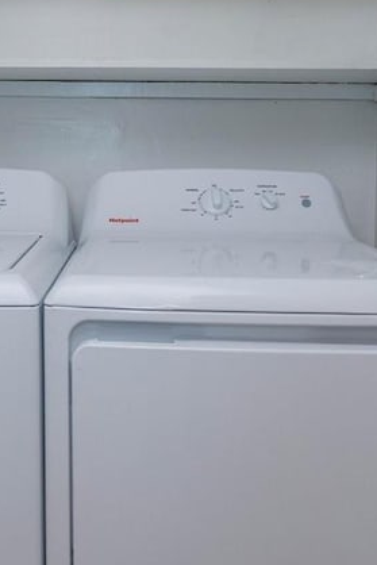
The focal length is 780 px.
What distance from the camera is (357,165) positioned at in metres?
2.17

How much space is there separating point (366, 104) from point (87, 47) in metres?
0.77

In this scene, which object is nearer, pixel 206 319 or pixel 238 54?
pixel 206 319

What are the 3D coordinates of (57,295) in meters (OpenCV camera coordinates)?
(-0.21, 0.02, 1.27)

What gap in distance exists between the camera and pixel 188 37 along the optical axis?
6.84ft

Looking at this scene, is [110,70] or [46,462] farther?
[110,70]

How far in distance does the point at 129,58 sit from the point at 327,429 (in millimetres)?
1148

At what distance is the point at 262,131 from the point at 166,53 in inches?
13.3

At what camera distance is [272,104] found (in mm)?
2131

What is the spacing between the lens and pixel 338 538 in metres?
1.32

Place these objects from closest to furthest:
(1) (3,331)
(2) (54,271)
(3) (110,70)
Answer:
(1) (3,331) → (2) (54,271) → (3) (110,70)

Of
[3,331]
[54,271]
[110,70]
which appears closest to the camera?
[3,331]

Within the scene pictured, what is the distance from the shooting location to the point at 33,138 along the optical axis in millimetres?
2091

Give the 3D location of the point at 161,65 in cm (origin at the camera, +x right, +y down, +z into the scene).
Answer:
(-6, -50, 176)

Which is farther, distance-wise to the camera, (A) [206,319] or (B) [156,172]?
(B) [156,172]

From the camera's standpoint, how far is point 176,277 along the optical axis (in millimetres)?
1323

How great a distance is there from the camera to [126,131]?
211 cm

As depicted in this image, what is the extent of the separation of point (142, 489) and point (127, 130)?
1.11 metres

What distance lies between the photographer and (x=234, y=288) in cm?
129

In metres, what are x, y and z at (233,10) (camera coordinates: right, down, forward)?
(0.12, -0.73, 2.08)

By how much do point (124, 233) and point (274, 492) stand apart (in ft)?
2.63

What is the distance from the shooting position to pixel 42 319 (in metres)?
1.28

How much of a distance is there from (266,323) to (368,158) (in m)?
1.03
